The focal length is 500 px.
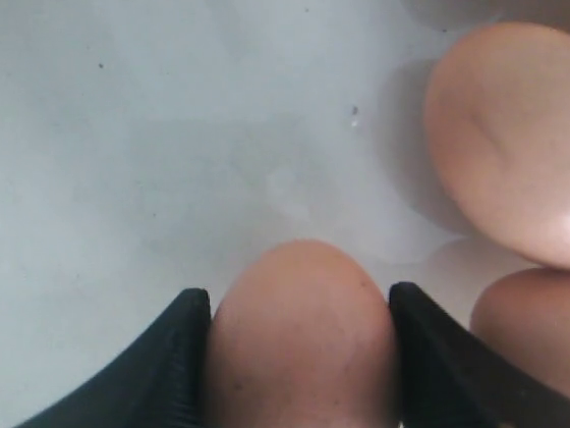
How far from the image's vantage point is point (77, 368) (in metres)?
0.139

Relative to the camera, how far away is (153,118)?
0.129 meters

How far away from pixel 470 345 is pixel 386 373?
17mm

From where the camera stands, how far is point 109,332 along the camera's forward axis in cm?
13.8

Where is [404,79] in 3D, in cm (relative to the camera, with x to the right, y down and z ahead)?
(3.3, -3.7, 13.6)

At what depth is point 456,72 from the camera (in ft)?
0.341

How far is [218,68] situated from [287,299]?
0.066 m

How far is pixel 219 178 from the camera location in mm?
134

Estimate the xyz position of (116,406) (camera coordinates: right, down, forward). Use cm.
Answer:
(-2.4, 2.7, 7.4)

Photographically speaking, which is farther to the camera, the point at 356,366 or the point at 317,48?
the point at 317,48

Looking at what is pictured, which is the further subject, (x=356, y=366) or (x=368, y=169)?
(x=368, y=169)

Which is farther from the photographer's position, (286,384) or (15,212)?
(15,212)

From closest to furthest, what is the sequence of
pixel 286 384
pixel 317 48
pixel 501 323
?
pixel 286 384, pixel 501 323, pixel 317 48

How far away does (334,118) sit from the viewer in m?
0.136

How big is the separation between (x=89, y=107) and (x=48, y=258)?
4.0cm

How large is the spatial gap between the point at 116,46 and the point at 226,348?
0.079 m

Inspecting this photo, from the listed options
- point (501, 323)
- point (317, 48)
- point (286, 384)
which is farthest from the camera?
point (317, 48)

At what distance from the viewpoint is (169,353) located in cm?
9.0

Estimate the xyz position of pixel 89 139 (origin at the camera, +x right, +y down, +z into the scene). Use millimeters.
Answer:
(-50, -19, 128)

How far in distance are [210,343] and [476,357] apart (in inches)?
1.97

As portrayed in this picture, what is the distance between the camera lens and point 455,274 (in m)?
0.149

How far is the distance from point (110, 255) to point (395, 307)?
0.245 feet

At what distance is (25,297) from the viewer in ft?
0.438
